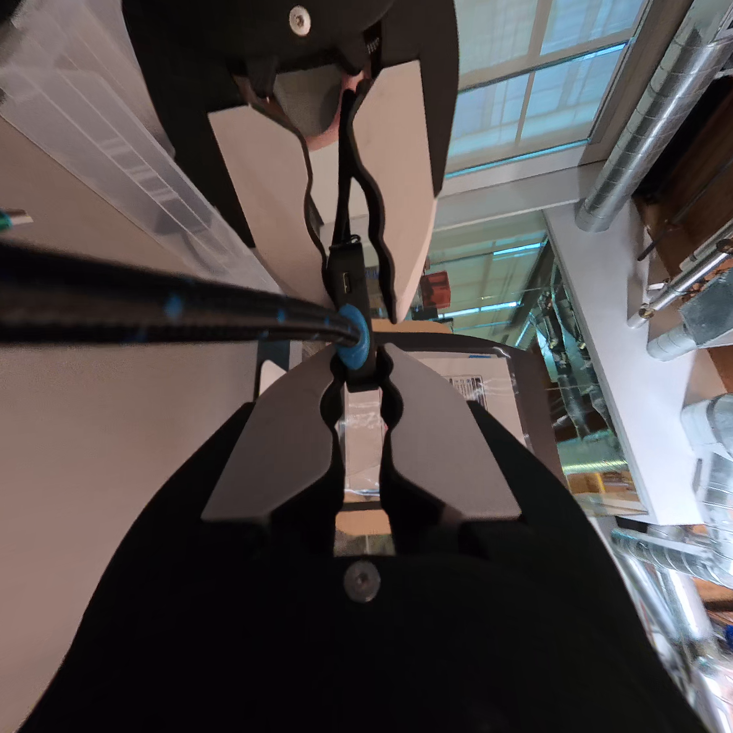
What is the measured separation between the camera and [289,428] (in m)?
0.085

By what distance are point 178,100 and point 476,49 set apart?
3.279 m

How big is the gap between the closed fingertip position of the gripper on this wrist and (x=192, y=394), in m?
0.321

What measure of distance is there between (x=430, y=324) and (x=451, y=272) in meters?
4.515

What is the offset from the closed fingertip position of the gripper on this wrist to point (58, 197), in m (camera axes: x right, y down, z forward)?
(-0.260, -0.136, 0.116)

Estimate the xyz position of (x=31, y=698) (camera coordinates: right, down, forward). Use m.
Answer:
(-0.225, 0.223, 0.207)

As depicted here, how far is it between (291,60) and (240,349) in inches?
17.15

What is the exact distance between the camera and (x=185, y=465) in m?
0.075

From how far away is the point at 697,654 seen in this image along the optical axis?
2.303m

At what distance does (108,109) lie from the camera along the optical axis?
0.221 m

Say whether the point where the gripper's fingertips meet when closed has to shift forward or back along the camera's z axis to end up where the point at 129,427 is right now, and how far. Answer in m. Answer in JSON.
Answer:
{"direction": "forward", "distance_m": 0.152}

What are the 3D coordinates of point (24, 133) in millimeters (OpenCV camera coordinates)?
(-268, -183, 241)

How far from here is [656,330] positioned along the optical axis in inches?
100.63

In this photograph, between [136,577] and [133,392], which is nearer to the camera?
[136,577]

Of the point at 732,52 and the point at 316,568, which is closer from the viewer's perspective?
the point at 316,568

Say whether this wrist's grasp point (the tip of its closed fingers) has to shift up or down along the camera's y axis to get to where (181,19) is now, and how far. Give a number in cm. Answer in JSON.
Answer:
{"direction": "up", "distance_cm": 8.5}

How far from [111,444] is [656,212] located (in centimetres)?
425.1

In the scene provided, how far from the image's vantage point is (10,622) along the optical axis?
20.1 centimetres

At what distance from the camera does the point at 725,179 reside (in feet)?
7.863

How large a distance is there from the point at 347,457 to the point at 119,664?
0.422 m

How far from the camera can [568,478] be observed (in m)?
4.757

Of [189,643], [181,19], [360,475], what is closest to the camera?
[189,643]

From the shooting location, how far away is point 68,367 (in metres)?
0.253

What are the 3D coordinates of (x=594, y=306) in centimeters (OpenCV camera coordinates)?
(202.8, -53.5, 273.4)

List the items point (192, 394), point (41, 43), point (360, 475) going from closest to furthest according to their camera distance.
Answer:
point (41, 43), point (192, 394), point (360, 475)

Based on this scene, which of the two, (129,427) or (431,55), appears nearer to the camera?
(431,55)

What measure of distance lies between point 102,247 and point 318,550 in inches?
15.16
